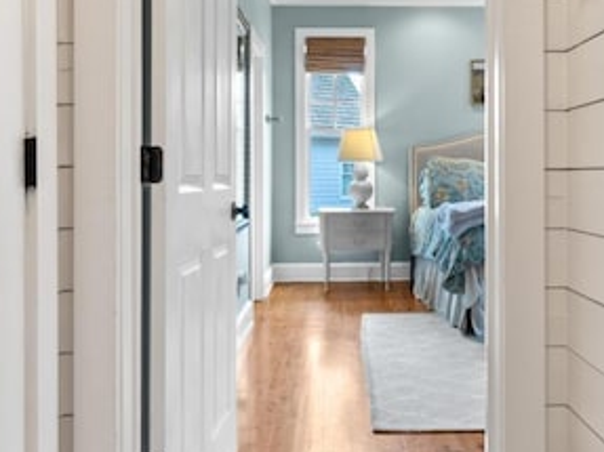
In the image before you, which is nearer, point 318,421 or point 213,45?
point 213,45

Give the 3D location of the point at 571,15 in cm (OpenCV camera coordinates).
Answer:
(56, -44, 128)

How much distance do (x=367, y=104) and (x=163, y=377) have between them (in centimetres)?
470

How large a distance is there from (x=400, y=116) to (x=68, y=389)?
492 cm

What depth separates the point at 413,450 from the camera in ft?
7.82

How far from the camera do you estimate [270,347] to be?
385 cm

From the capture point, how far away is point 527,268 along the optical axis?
1.32m

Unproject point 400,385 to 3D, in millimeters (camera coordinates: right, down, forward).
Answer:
(487, 766, 3106)

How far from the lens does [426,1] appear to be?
5.70m

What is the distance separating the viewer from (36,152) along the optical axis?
1.25 m

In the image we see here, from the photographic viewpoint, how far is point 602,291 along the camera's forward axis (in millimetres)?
1160

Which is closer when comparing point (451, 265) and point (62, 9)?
point (62, 9)

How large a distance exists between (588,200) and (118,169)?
3.10ft

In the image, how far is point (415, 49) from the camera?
586 centimetres

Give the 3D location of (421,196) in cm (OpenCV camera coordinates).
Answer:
(109, -27, 572)

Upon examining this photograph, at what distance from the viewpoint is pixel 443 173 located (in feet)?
18.0

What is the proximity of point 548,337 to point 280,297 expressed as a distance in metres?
4.17

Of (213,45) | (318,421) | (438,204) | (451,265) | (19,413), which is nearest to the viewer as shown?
(19,413)

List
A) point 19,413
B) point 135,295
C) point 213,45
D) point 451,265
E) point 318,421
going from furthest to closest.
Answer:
point 451,265 → point 318,421 → point 213,45 → point 135,295 → point 19,413

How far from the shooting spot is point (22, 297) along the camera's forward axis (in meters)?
1.23

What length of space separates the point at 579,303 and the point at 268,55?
4722 millimetres

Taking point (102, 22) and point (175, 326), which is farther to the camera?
point (175, 326)

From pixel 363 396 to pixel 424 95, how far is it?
142 inches
